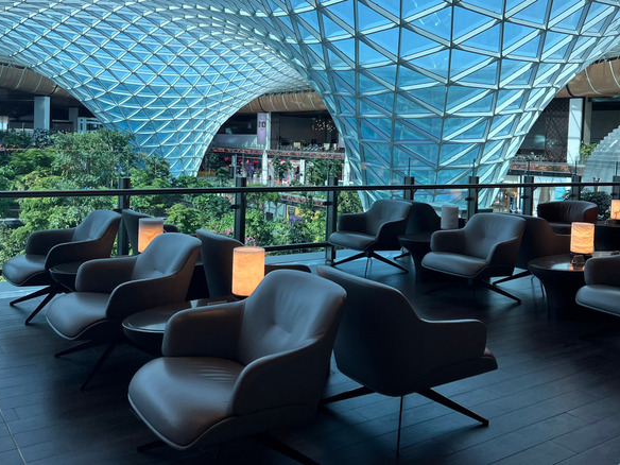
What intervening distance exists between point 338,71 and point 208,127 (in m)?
24.8

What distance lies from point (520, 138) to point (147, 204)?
1901cm

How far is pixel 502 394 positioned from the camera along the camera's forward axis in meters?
4.35

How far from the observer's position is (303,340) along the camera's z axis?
3.20m

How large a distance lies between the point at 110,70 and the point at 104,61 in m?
1.23

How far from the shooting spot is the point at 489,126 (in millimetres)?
21660

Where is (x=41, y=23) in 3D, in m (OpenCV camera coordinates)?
(-11.87, -9.24, 28.25)

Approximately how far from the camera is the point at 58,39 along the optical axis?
3059 cm

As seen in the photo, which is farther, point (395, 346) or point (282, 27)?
point (282, 27)

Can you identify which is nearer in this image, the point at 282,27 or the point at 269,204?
the point at 269,204

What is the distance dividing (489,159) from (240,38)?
13.4 m

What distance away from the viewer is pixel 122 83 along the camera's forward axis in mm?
35727

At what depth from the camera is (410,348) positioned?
3548mm

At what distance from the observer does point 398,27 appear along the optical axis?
17.7 metres

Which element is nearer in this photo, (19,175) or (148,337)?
(148,337)

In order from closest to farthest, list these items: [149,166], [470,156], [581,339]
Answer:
[581,339] < [470,156] < [149,166]

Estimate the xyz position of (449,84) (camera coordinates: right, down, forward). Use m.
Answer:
(4.26, -4.52, 19.58)

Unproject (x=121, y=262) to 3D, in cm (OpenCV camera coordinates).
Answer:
(-155, 25, 526)

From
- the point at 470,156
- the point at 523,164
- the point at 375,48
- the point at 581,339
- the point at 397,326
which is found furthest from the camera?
the point at 523,164

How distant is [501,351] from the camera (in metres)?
5.34

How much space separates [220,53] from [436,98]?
1642cm

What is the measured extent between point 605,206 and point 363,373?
1108 cm

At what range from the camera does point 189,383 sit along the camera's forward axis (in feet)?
10.4
